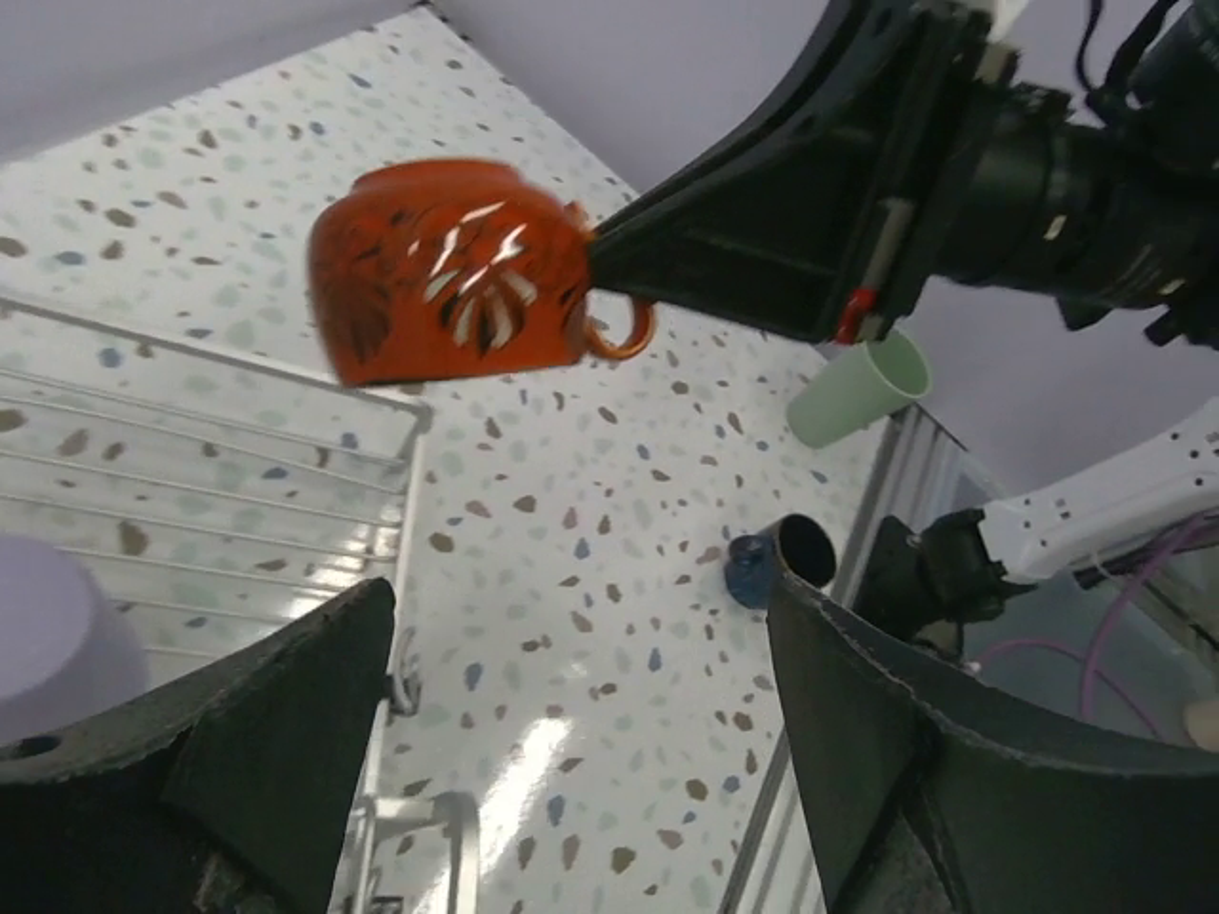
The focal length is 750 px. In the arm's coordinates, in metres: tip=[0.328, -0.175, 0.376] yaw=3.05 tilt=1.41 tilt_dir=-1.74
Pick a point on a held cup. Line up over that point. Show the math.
Held cup: pixel (458, 296)
Spot straight below the gripper: (319, 800)
Offset right in the image ≈ -0.029 m (as if seen from straight overhead; perspective puts the point's pixel right of the landing spot)
Offset up in the image ≈ 0.081 m
Image right, in the arm's axes = (cos(yaw), sin(yaw)) = (cos(3.05), sin(3.05)) = (-0.996, 0.091)
Image up, in the arm's axes = (-sin(yaw), cos(yaw)) = (-0.091, -0.996)
Move = offset right * image right + offset up * image up = -0.029 * (-0.996, 0.091) + 0.081 * (-0.091, -0.996) = (0.022, -0.083) m
Target = tip + move = (0.328, -0.175) + (0.022, -0.083) = (0.350, -0.258) m
Length of the move = sqrt(0.022^2 + (-0.083)^2) = 0.086 m
Lined up before the move (within 0.02 m)? 0.086 >= 0.02, so no
